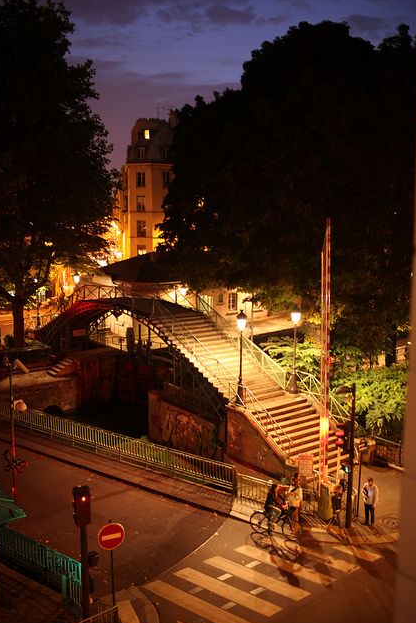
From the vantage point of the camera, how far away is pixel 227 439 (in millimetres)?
23921

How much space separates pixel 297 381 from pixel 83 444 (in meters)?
9.22

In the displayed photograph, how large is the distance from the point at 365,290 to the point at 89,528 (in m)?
14.3

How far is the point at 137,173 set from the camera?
6082 cm

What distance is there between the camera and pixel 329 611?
42.2 ft

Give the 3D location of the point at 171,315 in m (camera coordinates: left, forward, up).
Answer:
(1.83, 30.20, -0.20)

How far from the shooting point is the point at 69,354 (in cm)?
3674

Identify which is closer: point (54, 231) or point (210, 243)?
point (210, 243)

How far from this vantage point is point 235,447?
2353cm

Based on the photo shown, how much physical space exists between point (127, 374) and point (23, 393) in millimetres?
7247

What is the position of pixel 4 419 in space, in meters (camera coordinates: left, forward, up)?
(9.03, 26.79, -4.79)

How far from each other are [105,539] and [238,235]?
53.3 feet

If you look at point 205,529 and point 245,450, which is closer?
point 205,529

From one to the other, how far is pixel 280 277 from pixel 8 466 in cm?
1306

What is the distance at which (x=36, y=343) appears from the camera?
37.8m

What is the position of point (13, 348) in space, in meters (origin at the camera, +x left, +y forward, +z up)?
(11.35, 35.20, -2.16)

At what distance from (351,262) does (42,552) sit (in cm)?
1560

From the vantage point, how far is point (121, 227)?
227 feet

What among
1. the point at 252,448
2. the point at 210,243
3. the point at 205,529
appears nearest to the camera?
the point at 205,529

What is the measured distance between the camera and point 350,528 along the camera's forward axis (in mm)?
16994

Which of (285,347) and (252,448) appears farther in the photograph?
(285,347)

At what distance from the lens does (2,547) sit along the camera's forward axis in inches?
581

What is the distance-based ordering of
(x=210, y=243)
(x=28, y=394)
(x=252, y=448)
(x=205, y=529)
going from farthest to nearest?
1. (x=28, y=394)
2. (x=210, y=243)
3. (x=252, y=448)
4. (x=205, y=529)
